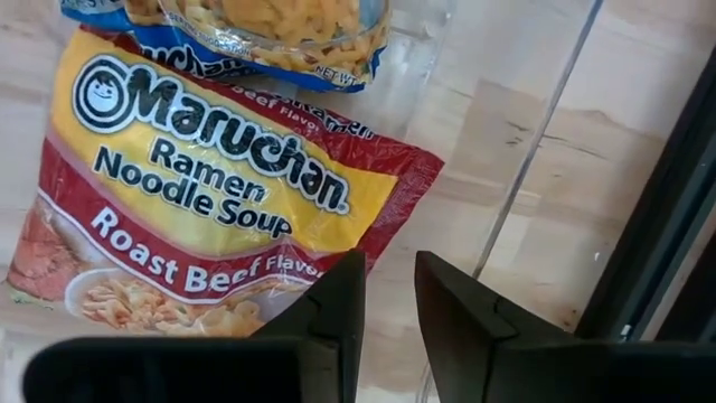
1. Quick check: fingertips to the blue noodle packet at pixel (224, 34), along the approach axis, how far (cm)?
2.5 cm.
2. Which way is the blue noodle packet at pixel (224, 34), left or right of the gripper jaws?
Left.
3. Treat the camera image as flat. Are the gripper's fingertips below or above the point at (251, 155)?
Below.
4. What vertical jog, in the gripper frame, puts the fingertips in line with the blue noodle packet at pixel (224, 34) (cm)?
6.5 cm up.
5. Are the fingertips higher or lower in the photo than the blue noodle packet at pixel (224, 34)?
Lower.
